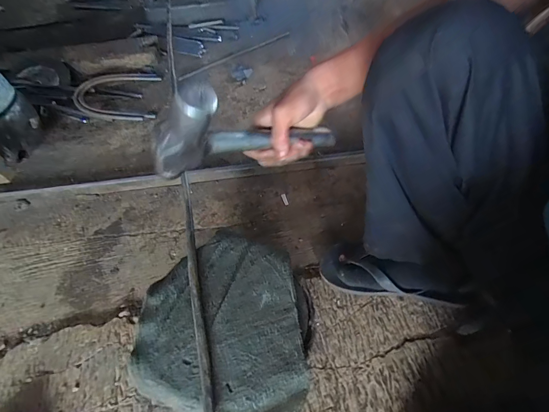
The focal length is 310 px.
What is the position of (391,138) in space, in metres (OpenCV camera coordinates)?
(0.115, -0.066, 0.307)

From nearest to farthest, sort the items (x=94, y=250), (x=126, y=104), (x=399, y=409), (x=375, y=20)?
(x=399, y=409) < (x=94, y=250) < (x=126, y=104) < (x=375, y=20)

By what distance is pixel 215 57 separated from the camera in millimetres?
1123

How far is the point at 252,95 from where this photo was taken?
969mm

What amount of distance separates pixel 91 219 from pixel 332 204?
562 millimetres

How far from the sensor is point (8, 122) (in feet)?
2.61

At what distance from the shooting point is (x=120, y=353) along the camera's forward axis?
54.6cm

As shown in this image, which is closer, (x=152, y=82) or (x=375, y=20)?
(x=152, y=82)

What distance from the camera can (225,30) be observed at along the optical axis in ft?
4.11

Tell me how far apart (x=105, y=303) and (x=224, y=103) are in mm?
632

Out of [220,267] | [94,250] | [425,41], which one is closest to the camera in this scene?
[425,41]

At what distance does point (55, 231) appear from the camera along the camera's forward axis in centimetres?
71.6

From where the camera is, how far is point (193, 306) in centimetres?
37.4

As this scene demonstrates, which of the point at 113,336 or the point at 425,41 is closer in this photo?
the point at 425,41

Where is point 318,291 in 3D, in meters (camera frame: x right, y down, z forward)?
(0.083, 0.162, 0.585)

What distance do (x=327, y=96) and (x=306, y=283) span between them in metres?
0.35

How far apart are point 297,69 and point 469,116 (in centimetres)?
87.9

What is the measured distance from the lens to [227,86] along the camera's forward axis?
1.00 meters

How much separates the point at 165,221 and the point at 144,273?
0.409 ft

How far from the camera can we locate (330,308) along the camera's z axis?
56.6cm

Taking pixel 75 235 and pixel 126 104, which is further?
pixel 126 104

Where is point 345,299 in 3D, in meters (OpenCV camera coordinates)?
(0.130, 0.172, 0.573)

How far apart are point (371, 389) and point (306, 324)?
0.23 metres
